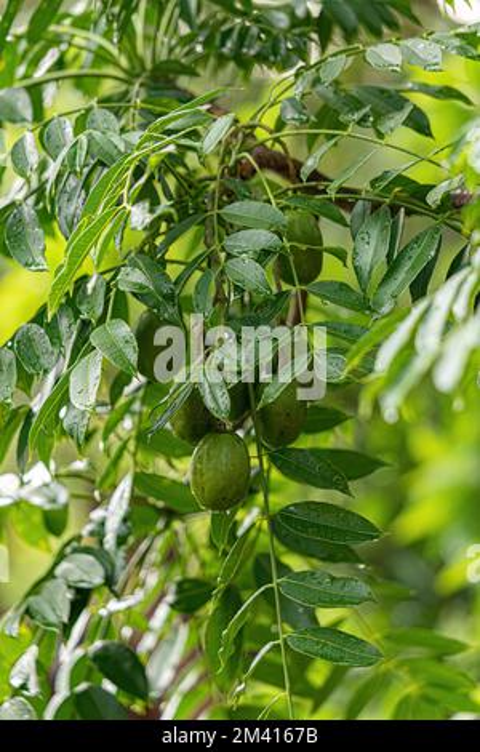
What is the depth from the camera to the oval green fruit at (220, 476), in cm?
158.6
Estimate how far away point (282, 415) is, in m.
1.621
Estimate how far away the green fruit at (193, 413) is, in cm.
161.7
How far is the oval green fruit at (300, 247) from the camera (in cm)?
169.2
